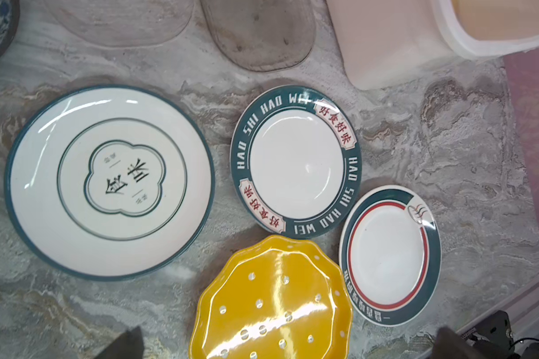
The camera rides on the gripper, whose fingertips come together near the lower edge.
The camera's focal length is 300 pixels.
Does the end effector need a leftward or rightward shift to align with the orange dotted plate at (274, 313)?
My answer: left.
Looking at this photo, what's the depth of the orange dotted plate at (274, 313)? I need it in m. A rough figure will do.
It's 0.36 m away.
In which direction and by how much should the end effector translate sideways to align with the lettered plate at (390, 254)? I need it in m. A rough figure will do.
Best guess: 0.15 m right.
Do I correct left or right to get aligned with the HAO SHI HAO WEI plate at (295, 158)?
That's right.
